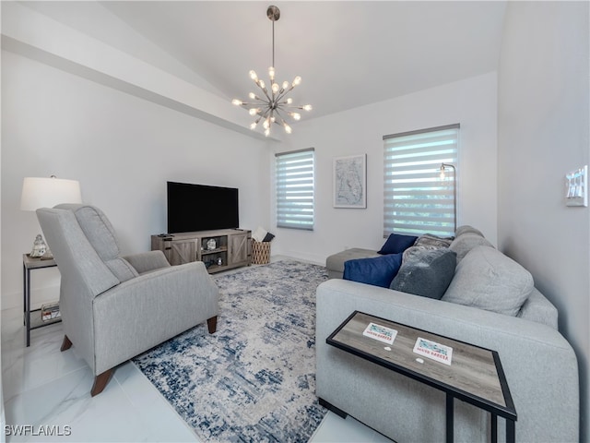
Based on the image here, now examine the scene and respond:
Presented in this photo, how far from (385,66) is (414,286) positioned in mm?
3173

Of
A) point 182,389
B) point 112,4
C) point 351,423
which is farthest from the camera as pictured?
point 112,4

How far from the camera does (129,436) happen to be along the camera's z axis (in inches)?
43.9

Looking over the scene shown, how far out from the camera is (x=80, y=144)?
279cm

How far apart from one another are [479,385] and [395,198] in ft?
10.8

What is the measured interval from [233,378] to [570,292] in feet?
5.76

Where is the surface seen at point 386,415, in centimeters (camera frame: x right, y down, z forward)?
(40, 85, 102)

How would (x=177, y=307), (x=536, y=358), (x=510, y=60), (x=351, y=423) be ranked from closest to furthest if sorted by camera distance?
(x=536, y=358) → (x=351, y=423) → (x=177, y=307) → (x=510, y=60)

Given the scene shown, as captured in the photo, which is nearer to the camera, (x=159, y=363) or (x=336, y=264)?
(x=159, y=363)

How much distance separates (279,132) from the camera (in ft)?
16.2

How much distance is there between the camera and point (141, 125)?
330cm

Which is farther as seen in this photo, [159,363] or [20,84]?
[20,84]

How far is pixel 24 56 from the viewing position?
2418mm

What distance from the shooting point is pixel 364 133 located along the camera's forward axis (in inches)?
156

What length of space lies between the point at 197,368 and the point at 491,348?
166cm

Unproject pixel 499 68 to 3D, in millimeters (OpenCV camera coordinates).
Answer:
(2461, -1839, 2797)

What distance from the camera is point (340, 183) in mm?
4211

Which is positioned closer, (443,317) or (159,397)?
(443,317)

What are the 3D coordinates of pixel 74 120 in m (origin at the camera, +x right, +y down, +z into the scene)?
(-2.61, -1.19, 2.74)

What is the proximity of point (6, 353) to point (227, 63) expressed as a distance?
12.7 ft

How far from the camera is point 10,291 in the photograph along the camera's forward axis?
241 cm

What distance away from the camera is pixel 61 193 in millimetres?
1975

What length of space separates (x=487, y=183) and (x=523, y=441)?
3104 mm
